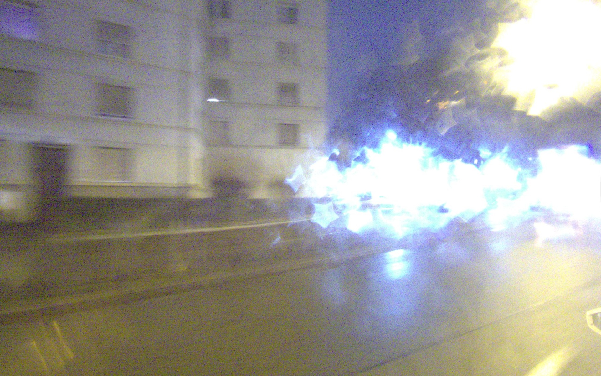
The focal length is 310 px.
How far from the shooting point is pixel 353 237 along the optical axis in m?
8.64

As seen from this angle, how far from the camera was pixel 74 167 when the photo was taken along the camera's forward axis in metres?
14.6

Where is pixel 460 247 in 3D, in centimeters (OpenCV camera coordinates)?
(407, 142, 796)

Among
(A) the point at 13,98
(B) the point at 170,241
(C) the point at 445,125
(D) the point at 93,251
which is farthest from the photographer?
(C) the point at 445,125

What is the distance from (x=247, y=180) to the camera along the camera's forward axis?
15.0 m

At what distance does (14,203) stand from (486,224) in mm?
20070

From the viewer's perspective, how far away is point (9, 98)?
13569 millimetres

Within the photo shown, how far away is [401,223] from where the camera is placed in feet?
42.9

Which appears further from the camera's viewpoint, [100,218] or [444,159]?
[444,159]

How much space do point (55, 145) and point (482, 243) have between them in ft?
58.1

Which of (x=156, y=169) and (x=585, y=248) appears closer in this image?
(x=585, y=248)

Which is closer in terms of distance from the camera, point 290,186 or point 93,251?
point 93,251

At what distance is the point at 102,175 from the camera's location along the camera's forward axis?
15.2 metres

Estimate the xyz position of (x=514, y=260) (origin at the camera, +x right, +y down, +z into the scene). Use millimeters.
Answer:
(4417, 1408, 6421)

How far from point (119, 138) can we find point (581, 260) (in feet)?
58.7

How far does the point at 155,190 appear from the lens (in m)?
16.3

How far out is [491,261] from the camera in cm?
648

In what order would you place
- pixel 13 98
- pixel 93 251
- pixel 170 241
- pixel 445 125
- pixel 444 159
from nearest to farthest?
pixel 93 251, pixel 170 241, pixel 13 98, pixel 444 159, pixel 445 125

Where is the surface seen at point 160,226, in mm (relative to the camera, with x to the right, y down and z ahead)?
(-4743, 1170, 10296)

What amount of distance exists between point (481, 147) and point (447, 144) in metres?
3.73

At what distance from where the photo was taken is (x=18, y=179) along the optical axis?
1355 centimetres

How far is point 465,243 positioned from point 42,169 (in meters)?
17.6

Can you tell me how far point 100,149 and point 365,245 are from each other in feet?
46.0
